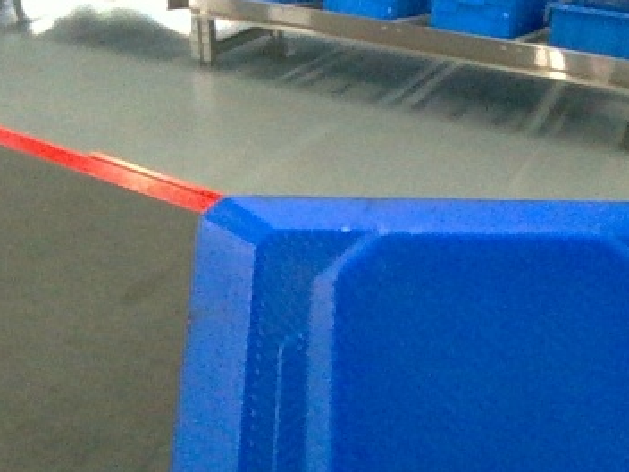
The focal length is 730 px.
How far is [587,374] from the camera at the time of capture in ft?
0.203

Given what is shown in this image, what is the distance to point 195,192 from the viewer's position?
612 mm

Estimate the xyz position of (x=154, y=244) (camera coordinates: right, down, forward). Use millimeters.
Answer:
(-115, 6, 531)

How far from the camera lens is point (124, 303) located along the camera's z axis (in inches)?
18.49

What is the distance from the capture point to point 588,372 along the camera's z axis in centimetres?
6.2

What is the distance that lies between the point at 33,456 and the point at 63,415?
2.9cm

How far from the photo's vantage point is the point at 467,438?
6.1 centimetres

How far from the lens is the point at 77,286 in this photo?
1.593 feet

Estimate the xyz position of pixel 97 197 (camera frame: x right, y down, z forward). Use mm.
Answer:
(-175, -31, 595)

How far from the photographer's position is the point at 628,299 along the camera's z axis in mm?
63

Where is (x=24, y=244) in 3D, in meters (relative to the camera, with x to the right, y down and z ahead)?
(-0.208, 0.006, 0.531)

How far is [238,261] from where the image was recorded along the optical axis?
0.066 m

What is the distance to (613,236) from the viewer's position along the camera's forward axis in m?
0.065
